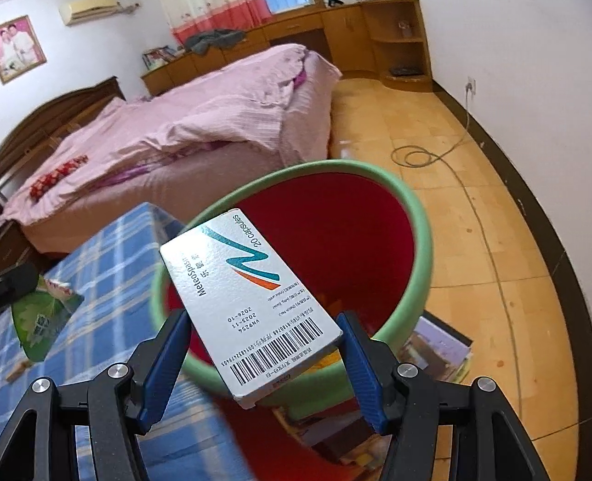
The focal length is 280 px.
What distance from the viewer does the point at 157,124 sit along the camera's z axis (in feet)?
3.73

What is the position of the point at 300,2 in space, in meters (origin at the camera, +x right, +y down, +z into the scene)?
(0.150, -2.784, 2.474)

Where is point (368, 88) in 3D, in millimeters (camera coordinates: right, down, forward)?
(681, -1346, 2229)

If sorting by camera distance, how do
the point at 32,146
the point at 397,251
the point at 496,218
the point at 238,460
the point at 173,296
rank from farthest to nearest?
the point at 32,146, the point at 496,218, the point at 397,251, the point at 173,296, the point at 238,460

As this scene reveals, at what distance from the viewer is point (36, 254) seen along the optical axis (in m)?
1.33

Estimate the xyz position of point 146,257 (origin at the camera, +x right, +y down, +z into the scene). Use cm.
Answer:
(-18.6, 2.2, 32.2)

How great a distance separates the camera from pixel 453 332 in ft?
1.29

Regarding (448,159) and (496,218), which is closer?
(496,218)

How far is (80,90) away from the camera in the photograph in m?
1.90

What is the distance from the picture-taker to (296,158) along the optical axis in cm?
76.9

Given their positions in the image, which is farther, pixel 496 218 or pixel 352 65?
pixel 352 65

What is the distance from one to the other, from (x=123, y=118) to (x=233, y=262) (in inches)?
99.60

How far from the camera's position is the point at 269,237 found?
1.155 feet

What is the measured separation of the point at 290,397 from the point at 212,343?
83 millimetres

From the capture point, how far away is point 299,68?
1.29 meters

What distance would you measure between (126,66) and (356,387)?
384.7 cm

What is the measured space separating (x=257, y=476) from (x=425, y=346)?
1.067 feet

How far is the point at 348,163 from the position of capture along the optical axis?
0.28m

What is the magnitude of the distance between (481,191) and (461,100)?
0.74 m

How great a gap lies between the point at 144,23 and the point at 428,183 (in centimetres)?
388.0

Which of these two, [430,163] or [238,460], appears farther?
[430,163]

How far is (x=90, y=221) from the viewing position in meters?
1.02

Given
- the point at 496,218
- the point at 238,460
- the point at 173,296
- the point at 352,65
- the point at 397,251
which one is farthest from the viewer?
the point at 352,65
